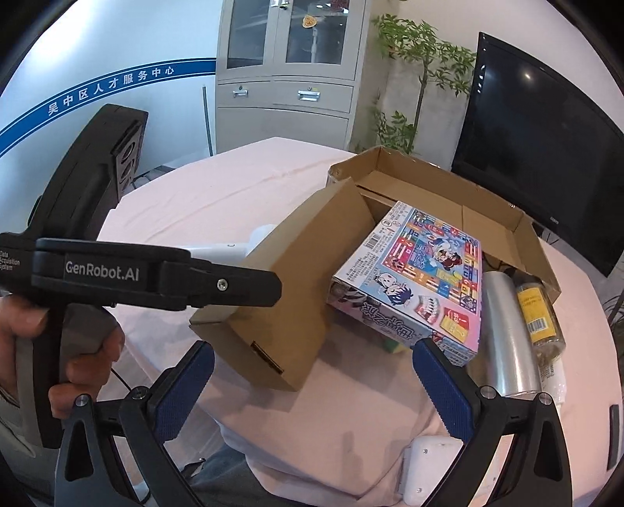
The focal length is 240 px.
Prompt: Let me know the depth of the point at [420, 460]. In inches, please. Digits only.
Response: 6.3

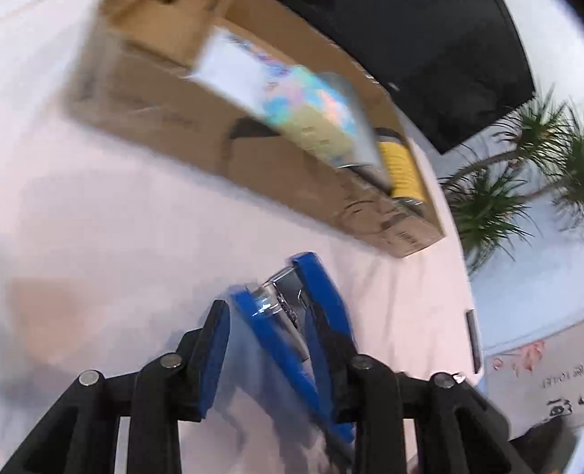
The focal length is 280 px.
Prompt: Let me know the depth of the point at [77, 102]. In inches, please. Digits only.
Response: 5.5

